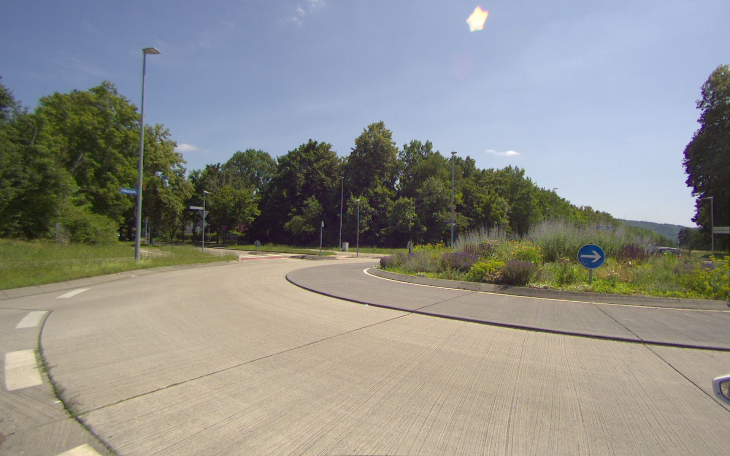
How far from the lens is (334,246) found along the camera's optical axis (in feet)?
153

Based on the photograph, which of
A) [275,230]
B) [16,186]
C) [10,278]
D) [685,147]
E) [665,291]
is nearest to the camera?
[665,291]

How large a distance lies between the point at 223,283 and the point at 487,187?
198 ft

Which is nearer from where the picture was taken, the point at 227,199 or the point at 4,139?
the point at 4,139

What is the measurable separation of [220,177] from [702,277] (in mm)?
62132

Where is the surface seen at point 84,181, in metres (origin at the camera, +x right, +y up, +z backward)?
(-23.90, 4.00, -31.56)

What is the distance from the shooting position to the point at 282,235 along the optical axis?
59619 millimetres

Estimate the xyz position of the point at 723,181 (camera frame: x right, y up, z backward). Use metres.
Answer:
(38.07, 5.07, -40.09)

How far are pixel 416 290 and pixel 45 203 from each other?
78.4ft

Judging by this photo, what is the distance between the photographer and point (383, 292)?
8.55 m

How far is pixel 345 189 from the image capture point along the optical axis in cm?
5556

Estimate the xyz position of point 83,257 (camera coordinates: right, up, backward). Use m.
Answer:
(-9.71, -0.89, -12.77)

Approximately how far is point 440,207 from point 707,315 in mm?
48580

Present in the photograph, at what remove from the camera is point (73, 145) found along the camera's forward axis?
109 ft

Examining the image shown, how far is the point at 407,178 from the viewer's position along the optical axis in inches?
2504

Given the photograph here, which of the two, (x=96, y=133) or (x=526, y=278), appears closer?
(x=526, y=278)

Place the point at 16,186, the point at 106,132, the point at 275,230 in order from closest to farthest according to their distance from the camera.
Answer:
1. the point at 16,186
2. the point at 106,132
3. the point at 275,230

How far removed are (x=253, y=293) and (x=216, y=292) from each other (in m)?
0.91

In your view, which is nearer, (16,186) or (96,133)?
(16,186)

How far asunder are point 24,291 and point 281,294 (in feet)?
19.3

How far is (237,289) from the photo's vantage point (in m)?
9.06

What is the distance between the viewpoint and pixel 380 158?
5721cm

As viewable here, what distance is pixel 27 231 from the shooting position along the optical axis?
21.4 metres
